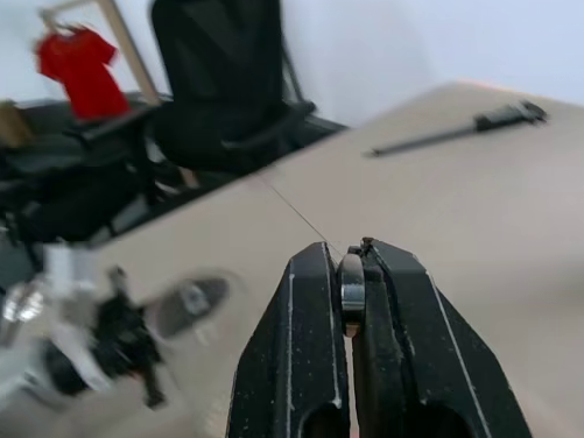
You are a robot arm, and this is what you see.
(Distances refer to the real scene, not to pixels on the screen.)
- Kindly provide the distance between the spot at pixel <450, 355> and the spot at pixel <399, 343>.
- 7 millimetres
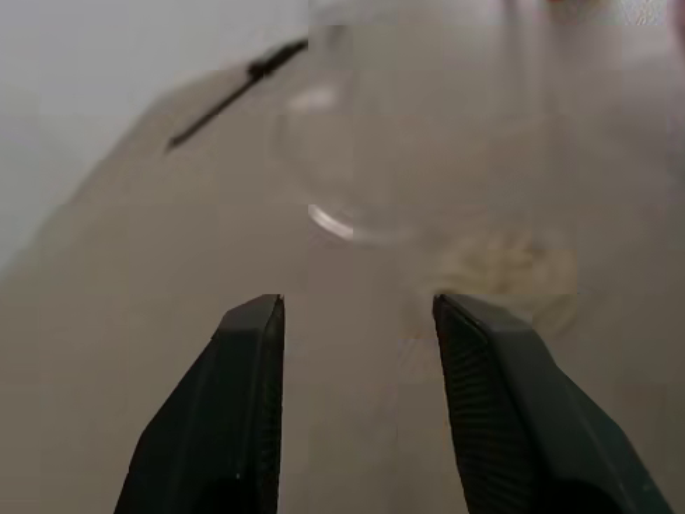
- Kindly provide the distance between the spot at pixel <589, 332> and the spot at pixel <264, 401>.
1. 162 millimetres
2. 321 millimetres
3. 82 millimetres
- 1. 162 millimetres
